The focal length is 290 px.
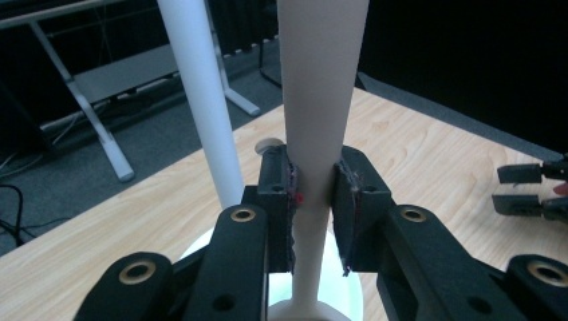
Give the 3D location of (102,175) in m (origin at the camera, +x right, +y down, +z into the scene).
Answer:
(-0.841, 0.070, 1.339)

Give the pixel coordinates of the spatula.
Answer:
(322, 100)

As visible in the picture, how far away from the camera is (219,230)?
67 mm

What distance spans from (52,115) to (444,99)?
6.762 ft

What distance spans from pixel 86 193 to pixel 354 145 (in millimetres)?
1259

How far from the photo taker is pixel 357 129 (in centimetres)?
51.6

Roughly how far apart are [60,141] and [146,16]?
0.822 metres

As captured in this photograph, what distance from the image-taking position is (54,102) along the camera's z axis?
159.3 cm

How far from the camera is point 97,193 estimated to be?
1.252 meters

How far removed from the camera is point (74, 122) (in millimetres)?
1676

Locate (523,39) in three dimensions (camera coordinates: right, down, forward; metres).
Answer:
(0.854, -0.435, 1.031)

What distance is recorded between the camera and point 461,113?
1319mm

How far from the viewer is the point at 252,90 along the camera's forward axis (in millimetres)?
1901

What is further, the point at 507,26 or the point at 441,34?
the point at 441,34

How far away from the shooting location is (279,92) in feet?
6.046

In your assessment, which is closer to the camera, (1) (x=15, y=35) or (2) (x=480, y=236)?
(2) (x=480, y=236)

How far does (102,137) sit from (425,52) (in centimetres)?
158.0

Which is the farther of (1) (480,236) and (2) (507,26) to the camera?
(2) (507,26)
